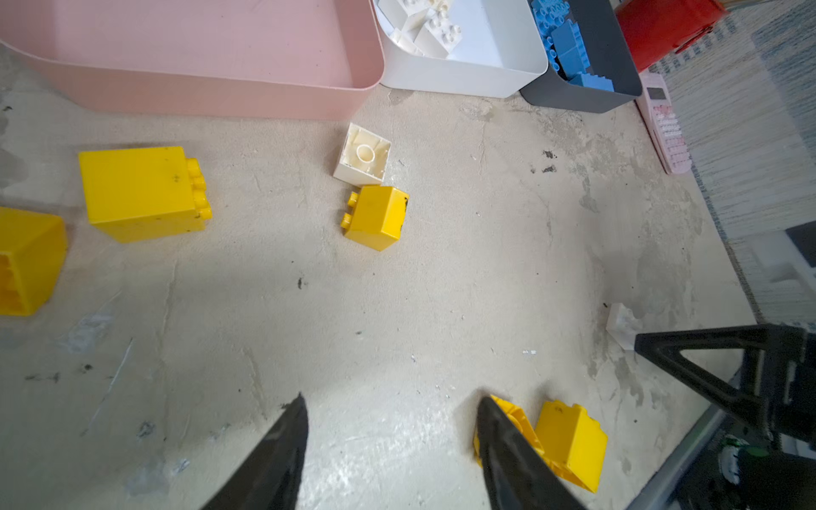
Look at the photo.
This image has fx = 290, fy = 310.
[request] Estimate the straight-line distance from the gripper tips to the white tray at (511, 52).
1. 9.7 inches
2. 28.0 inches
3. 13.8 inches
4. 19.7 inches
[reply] 3
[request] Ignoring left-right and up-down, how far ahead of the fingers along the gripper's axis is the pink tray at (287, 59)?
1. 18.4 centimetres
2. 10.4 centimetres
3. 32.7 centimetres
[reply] 1
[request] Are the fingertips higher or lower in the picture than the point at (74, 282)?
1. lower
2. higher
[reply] 1
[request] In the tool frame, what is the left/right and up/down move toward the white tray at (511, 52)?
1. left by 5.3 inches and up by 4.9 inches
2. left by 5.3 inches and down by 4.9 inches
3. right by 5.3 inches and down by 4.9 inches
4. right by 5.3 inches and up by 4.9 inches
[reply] 4
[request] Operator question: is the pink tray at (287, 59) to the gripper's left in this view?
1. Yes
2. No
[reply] 1
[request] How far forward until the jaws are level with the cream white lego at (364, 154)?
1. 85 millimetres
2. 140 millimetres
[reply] 2
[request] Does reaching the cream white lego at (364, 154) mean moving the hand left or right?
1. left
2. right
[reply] 1
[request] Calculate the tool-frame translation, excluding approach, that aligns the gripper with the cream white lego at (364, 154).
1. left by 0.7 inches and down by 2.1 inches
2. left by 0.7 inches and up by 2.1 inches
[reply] 2
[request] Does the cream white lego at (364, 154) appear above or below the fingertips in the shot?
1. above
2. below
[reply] 1
